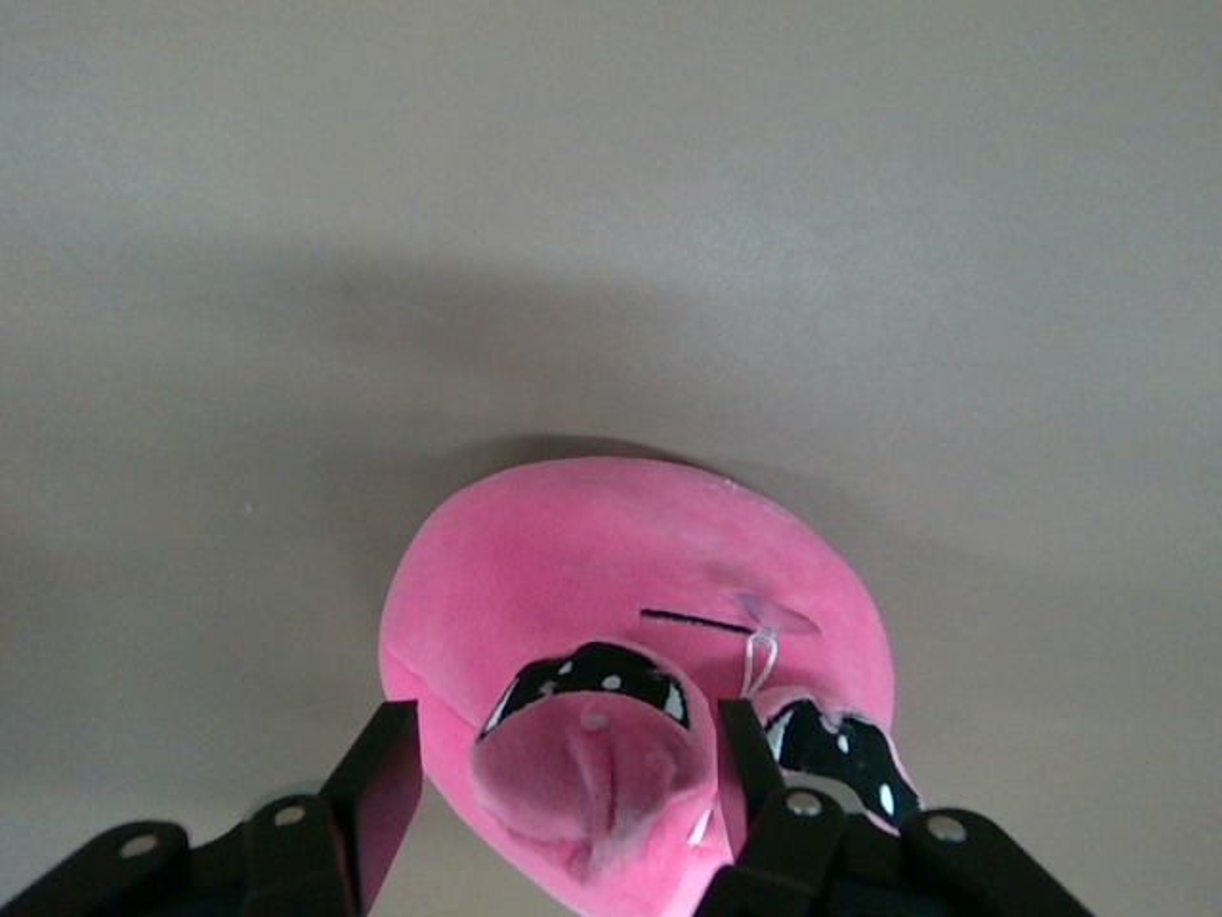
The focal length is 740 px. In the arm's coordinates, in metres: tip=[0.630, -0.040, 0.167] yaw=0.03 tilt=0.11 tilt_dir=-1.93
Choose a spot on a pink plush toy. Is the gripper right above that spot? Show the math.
Pink plush toy: pixel (579, 606)
Spot straight below the gripper: (567, 730)
Offset right in the image ≈ -0.001 m
Offset up in the image ≈ 0.009 m
Image right, in the arm's axes = (cos(yaw), sin(yaw)) = (cos(0.03), sin(0.03)) = (1.000, 0.030)
Image up, in the arm's axes = (-sin(yaw), cos(yaw)) = (-0.030, 1.000)
Move = offset right × image right + offset up × image up = -0.001 × (1.000, 0.030) + 0.009 × (-0.030, 1.000) = (-0.001, 0.009) m
Goal = tip + move = (0.630, -0.040) + (-0.001, 0.009) = (0.629, -0.031) m
Distance to move = √((-0.001)² + 0.009²) = 0.009 m
Lined up (within 0.02 m)? 0.009 < 0.02, so yes
